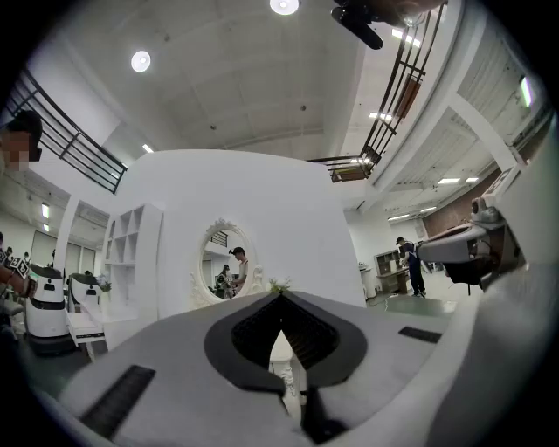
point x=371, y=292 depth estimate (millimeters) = 3328
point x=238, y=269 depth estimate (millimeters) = 990
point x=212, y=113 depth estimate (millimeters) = 3247
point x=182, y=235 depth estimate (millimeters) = 1120
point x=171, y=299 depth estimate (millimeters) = 904
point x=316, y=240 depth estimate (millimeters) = 1014
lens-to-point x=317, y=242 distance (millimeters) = 1007
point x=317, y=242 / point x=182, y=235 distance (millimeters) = 1253
